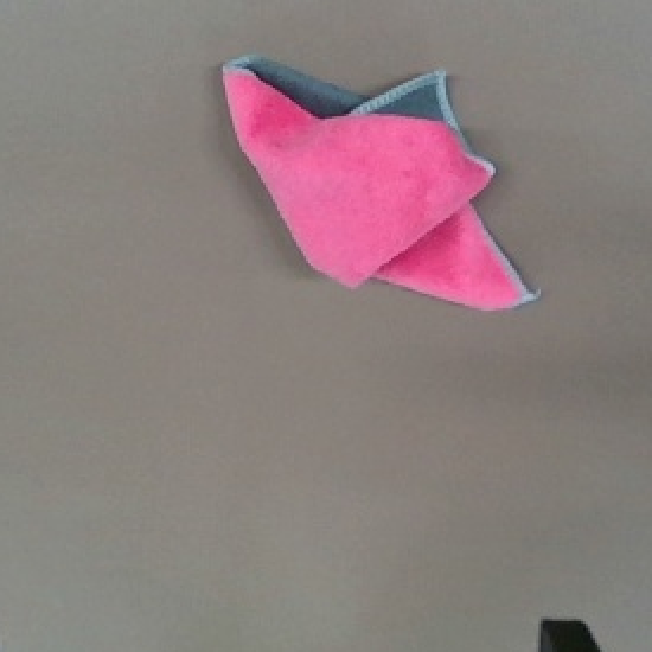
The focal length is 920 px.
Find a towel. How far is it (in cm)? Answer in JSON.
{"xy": [368, 186], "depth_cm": 52.1}
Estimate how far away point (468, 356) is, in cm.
60.8
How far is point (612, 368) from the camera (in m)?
0.610
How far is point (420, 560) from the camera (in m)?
0.659
